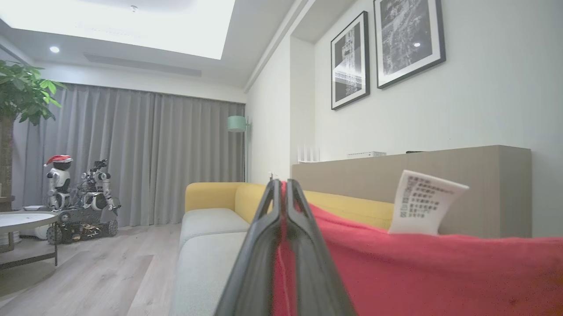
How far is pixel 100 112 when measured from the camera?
3.11 metres

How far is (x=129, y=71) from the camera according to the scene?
10.500 ft

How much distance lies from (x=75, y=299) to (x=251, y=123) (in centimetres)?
280.9

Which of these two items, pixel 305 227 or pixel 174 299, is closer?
pixel 305 227

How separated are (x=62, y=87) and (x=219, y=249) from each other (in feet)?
11.92

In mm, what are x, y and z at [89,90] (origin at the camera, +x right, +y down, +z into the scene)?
(-2838, -1144, 3058)

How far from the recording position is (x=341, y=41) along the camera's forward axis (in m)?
1.75

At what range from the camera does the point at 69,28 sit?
2.31m

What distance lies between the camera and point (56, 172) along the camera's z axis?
8.463ft

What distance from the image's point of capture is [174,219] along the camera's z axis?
340.9 cm

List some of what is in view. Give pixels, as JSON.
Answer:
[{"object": "white printed label", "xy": [424, 202]}, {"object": "garment", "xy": [439, 272]}]

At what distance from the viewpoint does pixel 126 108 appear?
127.31 inches

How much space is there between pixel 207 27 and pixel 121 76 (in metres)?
1.76

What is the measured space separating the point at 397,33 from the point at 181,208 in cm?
352.6

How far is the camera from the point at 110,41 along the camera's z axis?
99.57 inches

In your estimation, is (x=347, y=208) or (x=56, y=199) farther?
(x=56, y=199)

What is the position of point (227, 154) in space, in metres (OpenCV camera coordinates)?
(-0.951, -0.222, 3.776)

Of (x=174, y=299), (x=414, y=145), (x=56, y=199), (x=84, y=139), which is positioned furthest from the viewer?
(x=84, y=139)
